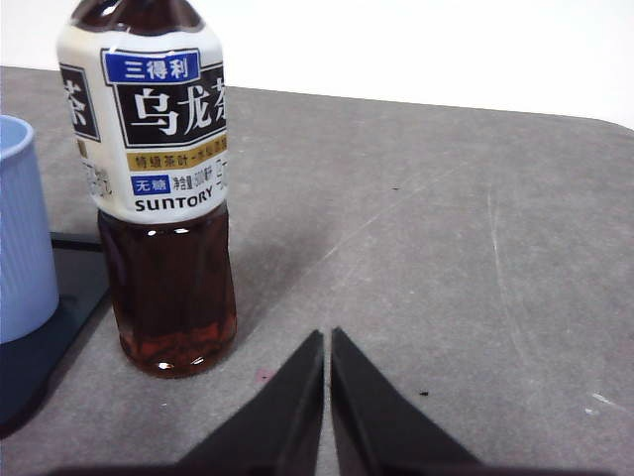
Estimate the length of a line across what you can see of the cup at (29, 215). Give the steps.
Physical size: about 11.6 cm
Edges: (29, 124), (29, 332)
Size in pixels = 332 - 124 = 208 px
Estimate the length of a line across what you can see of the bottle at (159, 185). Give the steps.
Physical size: about 5.7 cm
Edges: (89, 192), (225, 180)
Size in pixels = sqrt((225 - 89)^2 + (192 - 180)^2) = 137 px
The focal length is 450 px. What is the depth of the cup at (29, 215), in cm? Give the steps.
Depth = focal length * physical size / size in pixels = 450 * 11.6 / 208 = 25.1 cm
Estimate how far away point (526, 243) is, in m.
0.39
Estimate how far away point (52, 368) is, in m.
0.24
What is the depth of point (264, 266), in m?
0.33
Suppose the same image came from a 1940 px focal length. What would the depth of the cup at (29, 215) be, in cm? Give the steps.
Depth = focal length * physical size / size in pixels = 1940 * 11.6 / 208 = 108.2 cm
